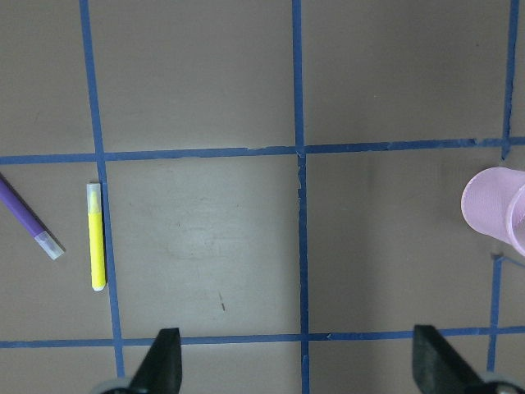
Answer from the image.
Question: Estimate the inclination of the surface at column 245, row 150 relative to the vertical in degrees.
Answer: ~90 deg

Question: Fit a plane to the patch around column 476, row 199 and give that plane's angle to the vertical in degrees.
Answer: ~2 deg

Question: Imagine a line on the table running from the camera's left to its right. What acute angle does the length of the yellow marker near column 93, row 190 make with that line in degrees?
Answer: ~90 deg

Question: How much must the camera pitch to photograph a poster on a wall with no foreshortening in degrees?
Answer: ~81 deg

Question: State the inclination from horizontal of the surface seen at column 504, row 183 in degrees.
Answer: ~88 deg

